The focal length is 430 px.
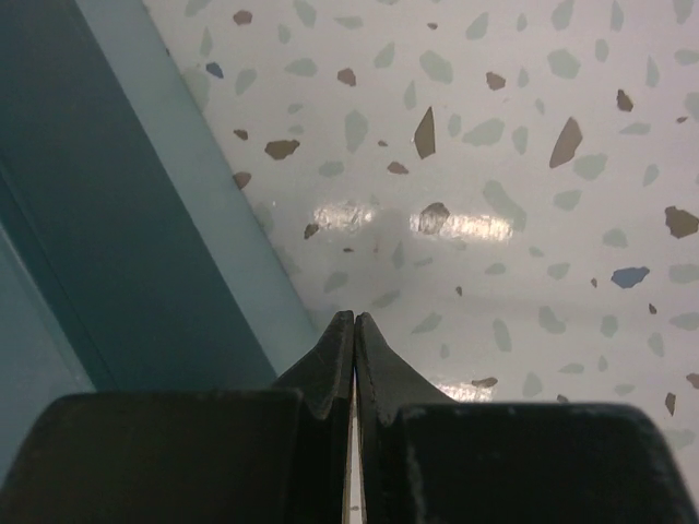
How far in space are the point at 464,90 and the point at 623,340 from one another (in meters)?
0.161

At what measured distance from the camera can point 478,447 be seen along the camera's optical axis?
0.101ft

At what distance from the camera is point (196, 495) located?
0.029 metres

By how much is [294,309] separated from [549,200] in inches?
5.93

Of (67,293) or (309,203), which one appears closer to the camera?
(67,293)

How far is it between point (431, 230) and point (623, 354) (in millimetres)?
125

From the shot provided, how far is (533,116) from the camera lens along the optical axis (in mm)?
227

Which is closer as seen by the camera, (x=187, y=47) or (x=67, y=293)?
(x=67, y=293)

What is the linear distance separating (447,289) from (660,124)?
5.55 inches

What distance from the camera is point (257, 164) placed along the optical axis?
23.8 cm

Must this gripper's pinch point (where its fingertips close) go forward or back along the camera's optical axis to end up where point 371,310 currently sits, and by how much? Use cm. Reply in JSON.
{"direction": "forward", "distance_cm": 9.1}

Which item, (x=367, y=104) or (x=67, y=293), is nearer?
(x=67, y=293)

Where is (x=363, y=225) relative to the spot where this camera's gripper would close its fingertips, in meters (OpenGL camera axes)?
(0.004, 0.042, -0.088)

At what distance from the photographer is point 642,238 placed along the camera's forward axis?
22.8 cm

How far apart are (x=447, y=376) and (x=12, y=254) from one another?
0.207 m

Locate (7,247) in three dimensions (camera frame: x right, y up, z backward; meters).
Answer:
(-0.068, 0.004, -0.082)

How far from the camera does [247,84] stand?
235 millimetres

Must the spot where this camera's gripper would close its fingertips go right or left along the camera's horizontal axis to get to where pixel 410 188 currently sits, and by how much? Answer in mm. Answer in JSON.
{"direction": "right", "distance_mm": 30}

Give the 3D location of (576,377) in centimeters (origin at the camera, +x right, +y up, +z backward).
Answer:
(12.1, -6.0, -23.6)

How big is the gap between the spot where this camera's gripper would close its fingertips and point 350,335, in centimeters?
3.1

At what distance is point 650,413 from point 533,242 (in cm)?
11.6

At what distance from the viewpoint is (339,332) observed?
0.119m

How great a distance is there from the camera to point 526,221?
23.1 cm

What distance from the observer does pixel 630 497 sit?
1.13 inches

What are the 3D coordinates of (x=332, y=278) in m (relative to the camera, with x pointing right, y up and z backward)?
(-0.014, -0.006, -0.241)
